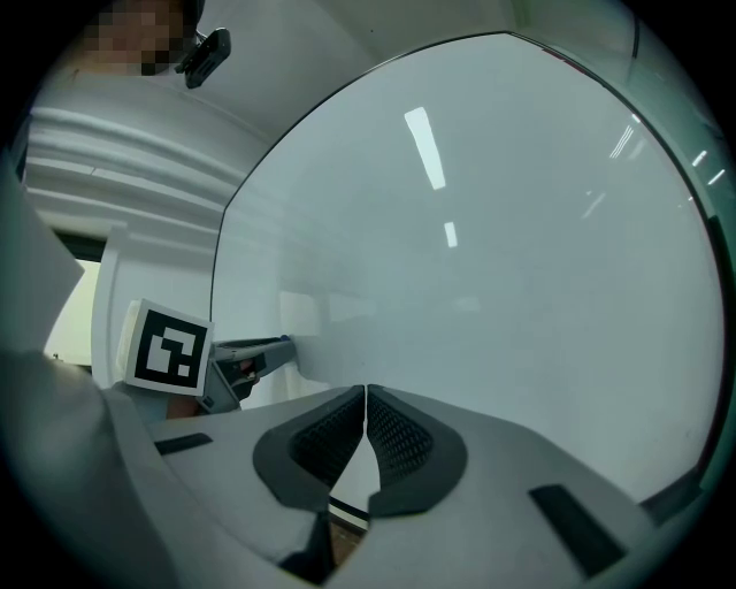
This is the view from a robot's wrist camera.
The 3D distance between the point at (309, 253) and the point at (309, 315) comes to 3.5 inches.
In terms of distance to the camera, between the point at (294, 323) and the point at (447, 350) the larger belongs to the point at (294, 323).
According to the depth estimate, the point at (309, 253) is 9.4 inches from the camera.
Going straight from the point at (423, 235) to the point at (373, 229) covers 2.3 inches.
